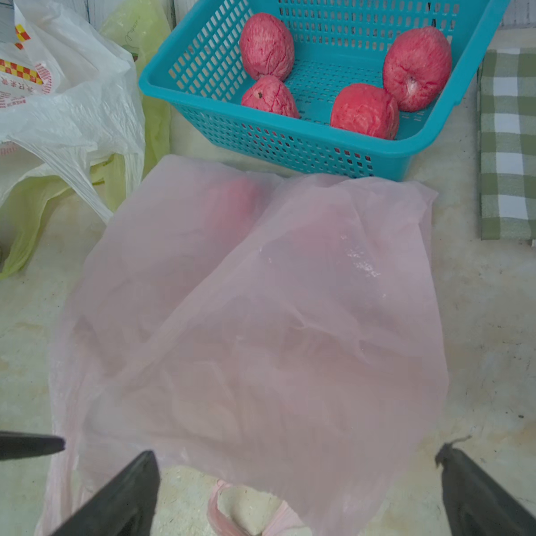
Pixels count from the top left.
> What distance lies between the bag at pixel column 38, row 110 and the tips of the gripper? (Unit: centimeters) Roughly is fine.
roughly 44 centimeters
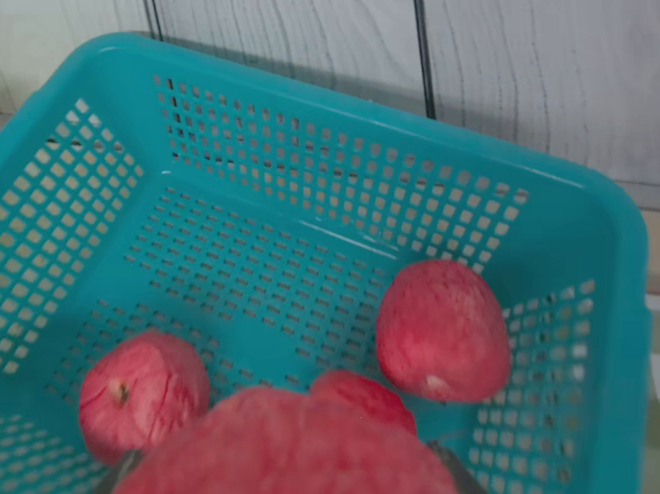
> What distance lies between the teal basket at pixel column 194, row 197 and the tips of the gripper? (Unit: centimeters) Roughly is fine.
roughly 28 centimeters
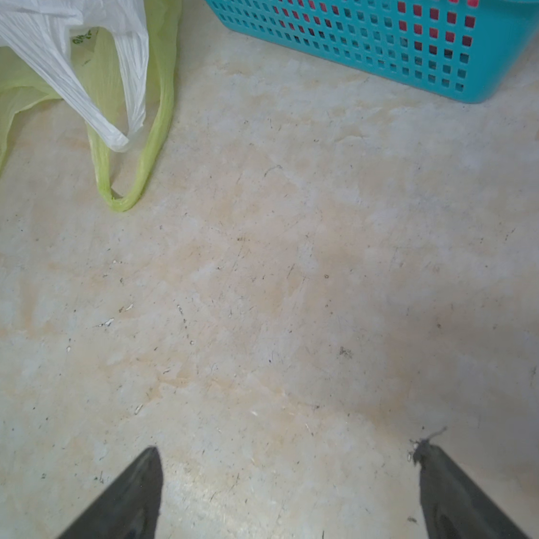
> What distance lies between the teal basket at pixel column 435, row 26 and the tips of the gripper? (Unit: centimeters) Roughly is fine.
roughly 22 centimeters
